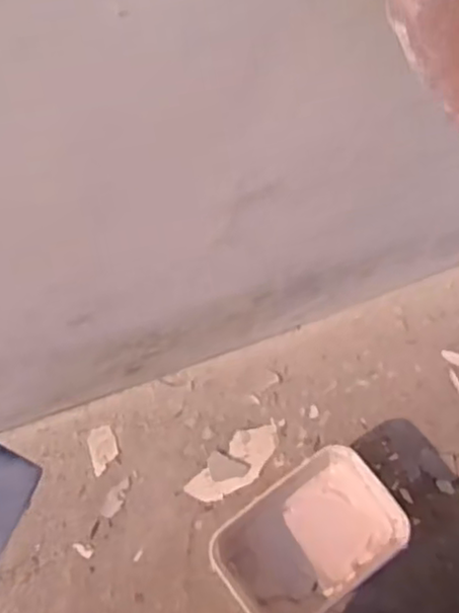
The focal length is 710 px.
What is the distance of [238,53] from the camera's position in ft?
1.524

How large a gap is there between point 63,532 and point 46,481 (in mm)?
66

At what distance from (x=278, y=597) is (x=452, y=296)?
43.4 centimetres

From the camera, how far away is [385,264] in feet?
2.699

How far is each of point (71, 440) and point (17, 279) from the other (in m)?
0.325

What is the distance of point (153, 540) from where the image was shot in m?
0.816

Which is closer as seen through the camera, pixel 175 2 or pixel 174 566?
pixel 175 2

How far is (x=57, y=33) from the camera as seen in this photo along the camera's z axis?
416 millimetres

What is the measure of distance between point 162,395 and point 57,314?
259 millimetres

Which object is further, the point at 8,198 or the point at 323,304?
the point at 323,304

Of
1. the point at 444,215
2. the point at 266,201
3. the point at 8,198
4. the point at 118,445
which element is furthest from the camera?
the point at 118,445

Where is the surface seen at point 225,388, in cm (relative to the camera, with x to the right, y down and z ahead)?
(-0.5, 10.3, 87.5)

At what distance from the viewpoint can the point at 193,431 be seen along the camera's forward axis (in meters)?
0.858

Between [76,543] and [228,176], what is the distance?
0.479 metres

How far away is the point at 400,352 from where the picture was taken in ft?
2.910

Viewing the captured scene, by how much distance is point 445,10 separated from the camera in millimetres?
358

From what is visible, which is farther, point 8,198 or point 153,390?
point 153,390

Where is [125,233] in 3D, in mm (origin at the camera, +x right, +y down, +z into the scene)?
(-84, -57, 589)

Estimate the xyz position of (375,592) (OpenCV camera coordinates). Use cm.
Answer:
(16.8, 32.9, 77.8)

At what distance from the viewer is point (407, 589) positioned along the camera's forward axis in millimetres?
777

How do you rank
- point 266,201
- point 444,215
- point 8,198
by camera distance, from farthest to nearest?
point 444,215 → point 266,201 → point 8,198

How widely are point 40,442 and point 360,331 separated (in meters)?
0.418

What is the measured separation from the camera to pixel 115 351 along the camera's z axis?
765mm
